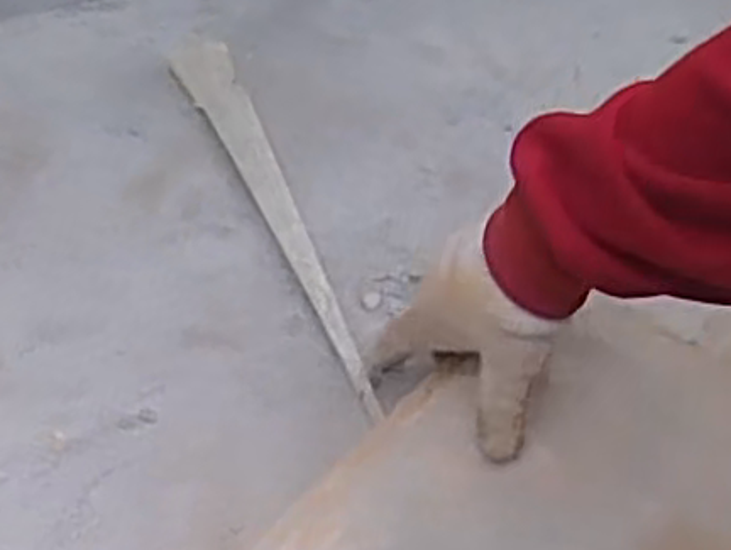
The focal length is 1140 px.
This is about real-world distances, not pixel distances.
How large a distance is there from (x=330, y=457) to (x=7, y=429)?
187 millimetres

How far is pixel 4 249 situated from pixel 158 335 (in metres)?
0.12

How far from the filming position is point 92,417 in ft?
2.17

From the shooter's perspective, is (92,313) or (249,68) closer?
(92,313)

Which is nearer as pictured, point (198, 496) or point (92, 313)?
point (198, 496)

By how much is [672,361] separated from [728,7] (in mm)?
366

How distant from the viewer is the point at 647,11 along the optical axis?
899 mm

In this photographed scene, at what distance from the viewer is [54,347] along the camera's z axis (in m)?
0.69

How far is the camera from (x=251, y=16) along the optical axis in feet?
2.82

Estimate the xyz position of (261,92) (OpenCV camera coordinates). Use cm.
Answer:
(-7.6, -13.3, 81.9)

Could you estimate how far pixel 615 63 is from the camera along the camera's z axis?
2.879ft

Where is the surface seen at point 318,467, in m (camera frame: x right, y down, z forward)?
(-0.027, 0.109, 0.649)

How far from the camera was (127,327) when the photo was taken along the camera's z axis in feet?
2.30

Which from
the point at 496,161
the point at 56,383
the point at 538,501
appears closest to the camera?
the point at 538,501

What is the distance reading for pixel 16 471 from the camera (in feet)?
2.09

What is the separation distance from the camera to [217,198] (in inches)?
30.26

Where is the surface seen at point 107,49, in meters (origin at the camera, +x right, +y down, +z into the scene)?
(-0.195, -0.170, 0.843)

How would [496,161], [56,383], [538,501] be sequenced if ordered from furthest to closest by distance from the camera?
1. [496,161]
2. [56,383]
3. [538,501]

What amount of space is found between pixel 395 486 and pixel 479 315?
0.10 metres

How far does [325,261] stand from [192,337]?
0.10 meters

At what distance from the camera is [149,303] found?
0.71 meters

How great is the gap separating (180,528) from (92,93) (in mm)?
342
